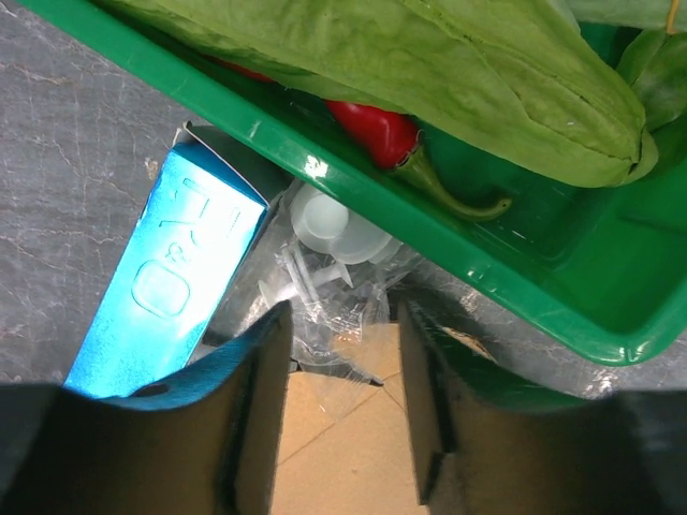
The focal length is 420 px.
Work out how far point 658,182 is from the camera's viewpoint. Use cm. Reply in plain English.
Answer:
15.5 centimetres from the camera.
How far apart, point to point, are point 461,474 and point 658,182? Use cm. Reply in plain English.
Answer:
It's about 14.4 centimetres.
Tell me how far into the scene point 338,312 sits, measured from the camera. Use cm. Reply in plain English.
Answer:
Depth: 18.6 centimetres.
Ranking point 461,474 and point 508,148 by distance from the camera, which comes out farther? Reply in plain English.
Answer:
That's point 508,148.
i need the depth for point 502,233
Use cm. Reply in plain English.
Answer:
Its depth is about 18.3 centimetres.
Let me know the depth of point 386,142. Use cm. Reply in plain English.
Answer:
15.9 centimetres.
